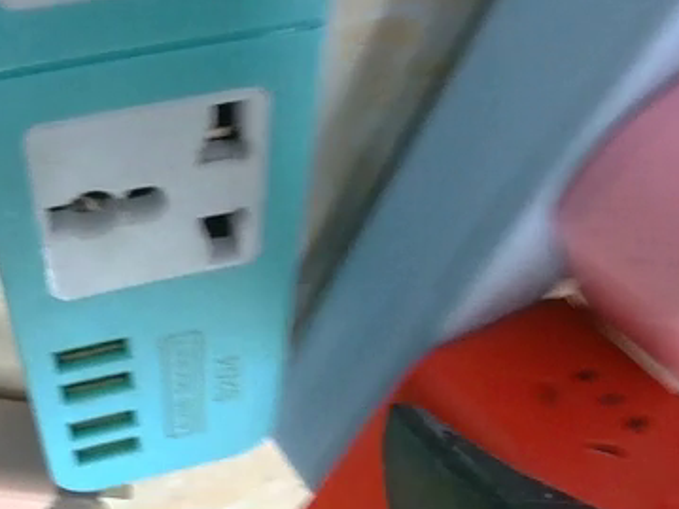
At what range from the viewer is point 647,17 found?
4.90 inches

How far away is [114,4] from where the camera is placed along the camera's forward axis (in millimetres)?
94

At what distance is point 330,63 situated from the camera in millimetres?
152

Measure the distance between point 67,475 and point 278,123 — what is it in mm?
87

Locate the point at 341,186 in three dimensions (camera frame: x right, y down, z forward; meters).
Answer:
(0.000, -0.014, 0.176)

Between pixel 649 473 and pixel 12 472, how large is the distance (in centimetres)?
12.5

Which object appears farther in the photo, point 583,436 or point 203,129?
point 583,436

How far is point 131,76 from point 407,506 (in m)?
0.08

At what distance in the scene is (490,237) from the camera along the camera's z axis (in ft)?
0.48

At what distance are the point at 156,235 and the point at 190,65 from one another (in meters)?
0.03

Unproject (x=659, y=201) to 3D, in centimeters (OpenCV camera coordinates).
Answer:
(4.6, -0.7, 13.3)

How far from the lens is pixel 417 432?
13.4 centimetres

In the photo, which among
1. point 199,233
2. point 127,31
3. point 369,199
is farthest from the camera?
point 369,199

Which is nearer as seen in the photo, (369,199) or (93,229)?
(93,229)

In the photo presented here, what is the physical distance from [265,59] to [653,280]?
0.226 ft

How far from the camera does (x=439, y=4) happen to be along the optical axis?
0.15m

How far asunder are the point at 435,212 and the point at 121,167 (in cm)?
6.2

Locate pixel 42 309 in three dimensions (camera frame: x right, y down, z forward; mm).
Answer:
(-47, 8, 123)

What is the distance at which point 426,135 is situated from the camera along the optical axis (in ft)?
0.50

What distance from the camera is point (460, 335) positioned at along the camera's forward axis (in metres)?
0.16

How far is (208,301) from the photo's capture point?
0.450 ft

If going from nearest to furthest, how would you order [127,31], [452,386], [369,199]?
[127,31] < [452,386] < [369,199]

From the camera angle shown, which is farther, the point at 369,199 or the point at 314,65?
the point at 369,199
